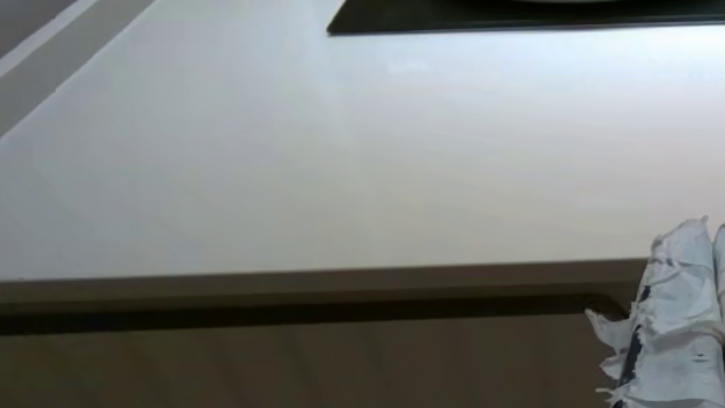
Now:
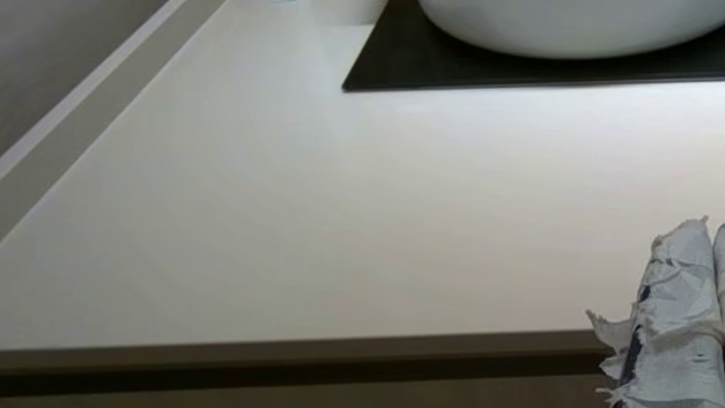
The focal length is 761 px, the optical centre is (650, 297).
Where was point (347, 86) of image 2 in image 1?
[332, 29]
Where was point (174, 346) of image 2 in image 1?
[137, 280]
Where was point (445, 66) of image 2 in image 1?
[437, 10]
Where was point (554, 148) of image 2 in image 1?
[548, 88]
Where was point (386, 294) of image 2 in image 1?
[367, 228]
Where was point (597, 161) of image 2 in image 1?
[594, 100]
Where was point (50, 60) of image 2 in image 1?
[19, 1]
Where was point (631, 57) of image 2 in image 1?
[631, 3]
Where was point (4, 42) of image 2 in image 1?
out of view
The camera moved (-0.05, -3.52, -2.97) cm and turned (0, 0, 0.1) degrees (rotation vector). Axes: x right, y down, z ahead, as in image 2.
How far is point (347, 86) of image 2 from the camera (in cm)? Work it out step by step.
Same point in image 1: (332, 29)
Lens distortion: small
Corrected for the turn = (332, 29) rotated by (0, 0, -0.1) degrees = (332, 30)
Parallax in y = 30 − 86 = -56 px
Pixels from centre = 30 − 297 = -267 px
Depth = (focal length × move down − pixels from centre × move ahead) ÷ parallax = (761 × (-3.52) − (-267) × (-2.97)) ÷ (-56) = (-2678.72 − 792.99) ÷ (-56) = -3471.71 ÷ (-56) = 62.0 cm
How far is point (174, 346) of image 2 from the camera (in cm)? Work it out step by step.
Same point in image 1: (137, 280)
Lens distortion: small
Corrected for the turn = (137, 280) rotated by (0, 0, -0.1) degrees = (137, 281)
Parallax in y = 281 − 346 = -65 px
Pixels from centre = 281 − 297 = -16 px
Depth = (focal length × move down − pixels from centre × move ahead) ÷ parallax = (761 × (-3.52) − (-16) × (-2.97)) ÷ (-65) = (-2678.72 − 47.52) ÷ (-65) = -2726.24 ÷ (-65) = 41.9 cm
